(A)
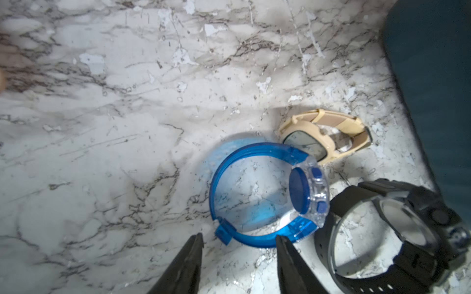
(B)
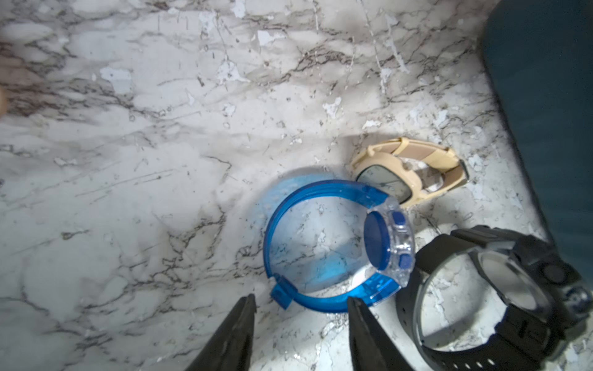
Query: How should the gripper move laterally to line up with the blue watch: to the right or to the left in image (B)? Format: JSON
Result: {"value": "right"}
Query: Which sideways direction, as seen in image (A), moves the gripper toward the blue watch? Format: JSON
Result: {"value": "right"}
